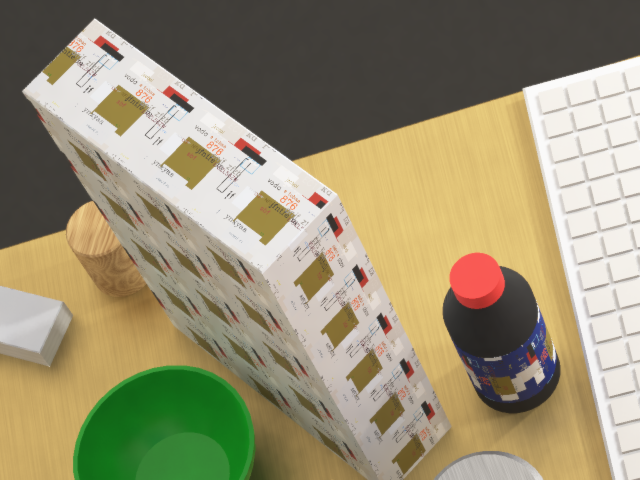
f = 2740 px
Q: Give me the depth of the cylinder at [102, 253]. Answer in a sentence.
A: The cylinder at [102, 253] appears at a camera distance of 1.74 m.
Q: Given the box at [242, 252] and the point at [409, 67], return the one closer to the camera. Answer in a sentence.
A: Measured from the camera, the closer of the box at [242, 252] and the point at [409, 67] is the box at [242, 252].
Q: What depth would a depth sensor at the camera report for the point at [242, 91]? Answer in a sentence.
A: In this image, the depth of the point at [242, 91] is roughly 2.89 m.
